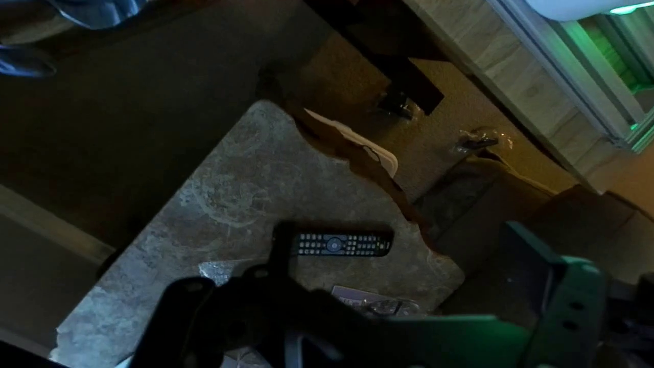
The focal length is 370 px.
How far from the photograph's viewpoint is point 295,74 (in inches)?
43.46

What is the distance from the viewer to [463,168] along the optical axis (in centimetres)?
124.3

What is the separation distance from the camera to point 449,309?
0.750 meters

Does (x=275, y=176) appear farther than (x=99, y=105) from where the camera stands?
No

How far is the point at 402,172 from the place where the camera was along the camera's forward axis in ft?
4.081

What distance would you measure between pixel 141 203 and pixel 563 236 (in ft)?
3.730

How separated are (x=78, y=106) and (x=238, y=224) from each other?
78.2 cm

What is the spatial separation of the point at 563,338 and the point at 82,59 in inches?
49.81

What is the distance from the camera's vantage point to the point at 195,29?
104.3 centimetres

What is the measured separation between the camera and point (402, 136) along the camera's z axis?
1203mm

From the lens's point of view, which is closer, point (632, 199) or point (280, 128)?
point (280, 128)

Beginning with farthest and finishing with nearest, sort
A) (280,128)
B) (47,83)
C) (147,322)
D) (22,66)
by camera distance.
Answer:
(47,83), (22,66), (147,322), (280,128)

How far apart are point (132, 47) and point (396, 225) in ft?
2.919

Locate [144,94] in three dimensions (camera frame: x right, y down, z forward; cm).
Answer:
(-52.9, -26.4, 108.1)

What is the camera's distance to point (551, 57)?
1.357 ft

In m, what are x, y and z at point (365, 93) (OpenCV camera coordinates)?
(0.112, -0.282, 1.143)

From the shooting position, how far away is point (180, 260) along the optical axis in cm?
63.6

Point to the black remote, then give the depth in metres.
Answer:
(344, 245), 0.654 metres
